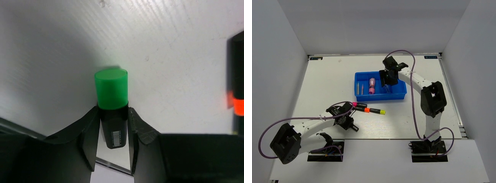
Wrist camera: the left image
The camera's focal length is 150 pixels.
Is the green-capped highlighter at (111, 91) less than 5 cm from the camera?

Nope.

